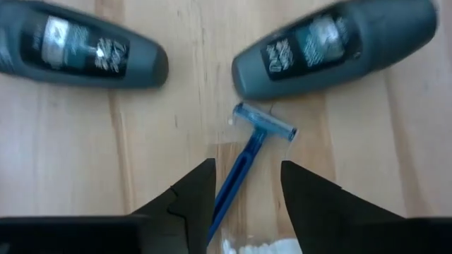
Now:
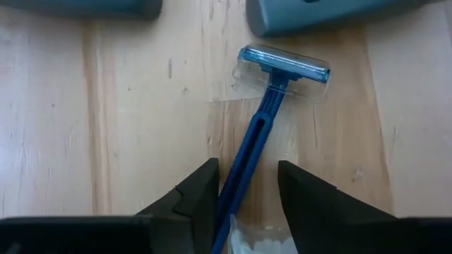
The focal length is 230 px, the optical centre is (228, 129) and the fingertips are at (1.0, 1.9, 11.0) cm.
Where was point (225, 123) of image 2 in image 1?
[218, 160]
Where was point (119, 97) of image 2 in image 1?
[139, 140]
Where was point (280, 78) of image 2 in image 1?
[258, 130]
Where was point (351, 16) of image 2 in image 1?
[308, 90]
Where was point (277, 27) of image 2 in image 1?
[253, 95]
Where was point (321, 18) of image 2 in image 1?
[284, 90]
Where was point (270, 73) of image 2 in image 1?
[254, 125]
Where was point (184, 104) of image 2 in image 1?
[188, 146]
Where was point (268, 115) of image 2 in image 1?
[250, 154]
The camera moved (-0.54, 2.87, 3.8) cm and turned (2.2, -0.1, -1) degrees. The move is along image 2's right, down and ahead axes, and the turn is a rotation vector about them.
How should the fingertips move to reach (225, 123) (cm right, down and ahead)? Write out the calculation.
Same point in image 1: (218, 160)
Lens distortion: small
Corrected for the turn = (218, 160) rotated by (-2.2, 0.1, 1) degrees = (218, 169)
Disparity in y = 169 − 123 = 46 px
Pixels from centre = 169 − 129 = 40 px
Depth = (focal length × move down − pixels from centre × move ahead) / disparity = (230 × 2.87 − 40 × 3.8) / 46 = (660.1 − 152) / 46 = 508.1 / 46 = 11.0 cm
Right of the camera = (x − centre x) × depth / focal length = (225 − 228) × 11.0 / 230 = -0.1 cm
Down from the camera = (y − centre y) × depth / focal length = (123 − 129) × 11.0 / 230 = -0.3 cm
Offset = (right, down, depth) − fingertips = (-0.1, -0.3, 11.0) − (1.0, 1.9, 11.0) = (-1.1, -2.2, 0.0) cm
Between the fingers? no
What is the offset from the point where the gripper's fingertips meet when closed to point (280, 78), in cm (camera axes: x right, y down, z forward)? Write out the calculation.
Same point in image 1: (258, 130)
Lens distortion: small
Corrected for the turn = (258, 130) rotated by (-2.2, 0.1, 1) degrees = (258, 139)
Disparity in y = 139 − 78 = 61 px
Pixels from centre = 139 − 129 = 10 px
Depth = (focal length × move down − pixels from centre × move ahead) / disparity = (230 × 2.87 − 10 × 3.8) / 61 = (660.1 − 38) / 61 = 622.1 / 61 = 10.2 cm
Right of the camera = (x − centre x) × depth / focal length = (280 − 228) × 10.2 / 230 = 2.3 cm
Down from the camera = (y − centre y) × depth / focal length = (78 − 129) × 10.2 / 230 = -2.3 cm
Offset = (right, down, depth) − fingertips = (2.3, -2.3, 10.2) − (1.0, 1.9, 11.0) = (1.3, -4.2, -0.8) cm
Between the fingers? no
